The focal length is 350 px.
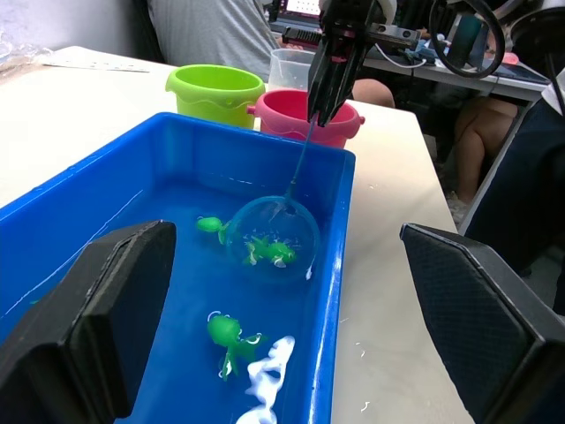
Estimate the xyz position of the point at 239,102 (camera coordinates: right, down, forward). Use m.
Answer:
(-0.043, -0.117, 0.371)

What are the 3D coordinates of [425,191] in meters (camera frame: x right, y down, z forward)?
(0.189, -0.027, 0.449)

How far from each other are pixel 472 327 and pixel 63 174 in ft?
0.808

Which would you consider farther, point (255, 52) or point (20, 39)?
point (255, 52)

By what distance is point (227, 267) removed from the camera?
266 millimetres

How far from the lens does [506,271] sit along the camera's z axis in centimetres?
6.6

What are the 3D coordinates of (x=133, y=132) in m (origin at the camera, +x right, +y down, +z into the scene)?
(-0.120, -0.066, 0.287)

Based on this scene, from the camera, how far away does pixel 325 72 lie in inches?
11.12

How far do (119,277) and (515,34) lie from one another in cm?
40.9

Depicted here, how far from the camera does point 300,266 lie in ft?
0.896

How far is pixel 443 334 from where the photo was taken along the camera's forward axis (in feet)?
0.253

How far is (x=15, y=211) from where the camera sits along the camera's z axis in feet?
0.652

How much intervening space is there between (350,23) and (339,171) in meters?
0.112

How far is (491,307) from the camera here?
62 millimetres

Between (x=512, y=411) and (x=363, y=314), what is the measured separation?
20.3cm

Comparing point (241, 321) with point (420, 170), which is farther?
point (420, 170)

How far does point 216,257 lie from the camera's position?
27.4 cm

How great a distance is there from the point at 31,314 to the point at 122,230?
0.086 ft

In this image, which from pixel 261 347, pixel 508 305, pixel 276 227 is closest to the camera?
pixel 508 305

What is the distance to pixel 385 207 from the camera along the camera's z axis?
40.2 centimetres

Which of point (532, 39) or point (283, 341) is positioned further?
point (532, 39)

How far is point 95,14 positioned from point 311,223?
86.3 cm

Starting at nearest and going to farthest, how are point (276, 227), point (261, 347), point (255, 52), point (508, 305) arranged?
point (508, 305)
point (261, 347)
point (276, 227)
point (255, 52)
